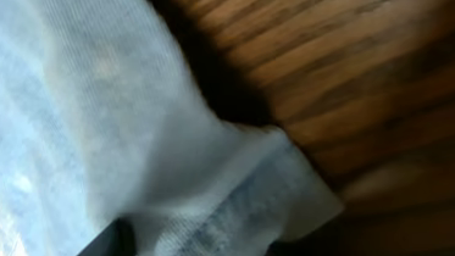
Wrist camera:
Relative move from jaws to the light blue hem at [210, 233]?
0.004 metres to the right, 0.006 metres up, 0.003 metres back
